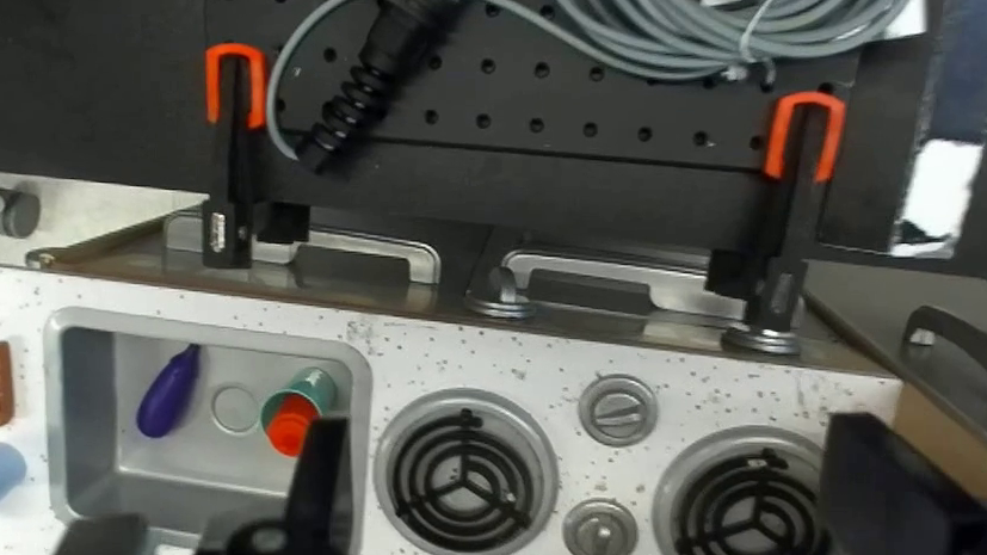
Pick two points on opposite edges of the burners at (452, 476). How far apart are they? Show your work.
Real span ≈ 12.5 cm
Opposite edges: (378, 476), (554, 476)
Span in pixels = 554 - 378 = 176 px
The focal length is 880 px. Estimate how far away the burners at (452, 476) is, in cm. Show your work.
Depth = focal length · real span / span in pixels = 880 · 12.5 / 176 = 62.5 cm
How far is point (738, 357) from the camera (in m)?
0.589
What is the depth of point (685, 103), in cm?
41.5
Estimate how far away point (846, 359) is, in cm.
60.4
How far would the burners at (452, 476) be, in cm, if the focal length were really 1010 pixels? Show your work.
Depth = focal length · real span / span in pixels = 1010 · 12.5 / 176 = 71.7 cm
